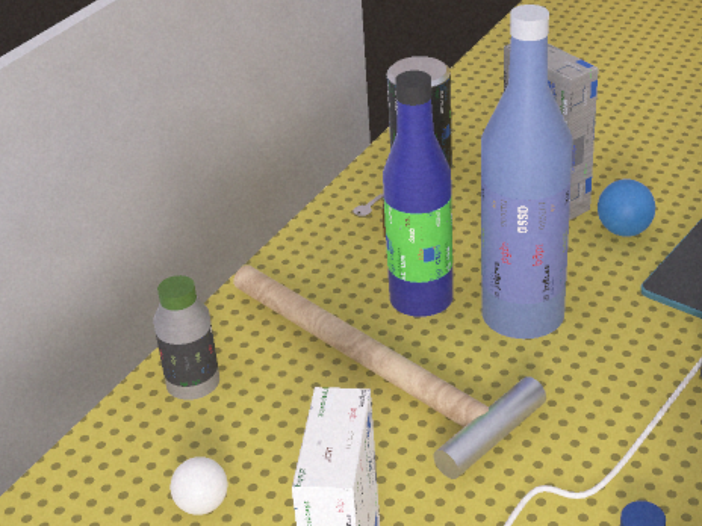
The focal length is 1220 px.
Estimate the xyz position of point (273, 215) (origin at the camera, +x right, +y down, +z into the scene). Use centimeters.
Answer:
(-12.0, -7.4, 189.3)

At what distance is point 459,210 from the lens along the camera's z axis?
4.127 feet

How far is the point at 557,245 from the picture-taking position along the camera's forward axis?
3.413ft

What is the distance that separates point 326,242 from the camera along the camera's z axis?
1.23m

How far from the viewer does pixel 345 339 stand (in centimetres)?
107.2

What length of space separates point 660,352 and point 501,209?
0.20m

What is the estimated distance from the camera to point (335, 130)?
199.2 cm

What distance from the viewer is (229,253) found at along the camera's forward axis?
181.3cm

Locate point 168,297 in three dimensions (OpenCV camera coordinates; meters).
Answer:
(-0.147, 0.027, 1.003)

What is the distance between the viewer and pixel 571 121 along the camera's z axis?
3.800 ft

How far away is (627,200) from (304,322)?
334mm

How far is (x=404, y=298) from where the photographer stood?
1118 mm

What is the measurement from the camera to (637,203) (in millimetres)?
1166

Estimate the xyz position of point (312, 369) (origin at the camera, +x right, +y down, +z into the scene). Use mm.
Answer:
(-33, 93, 1078)
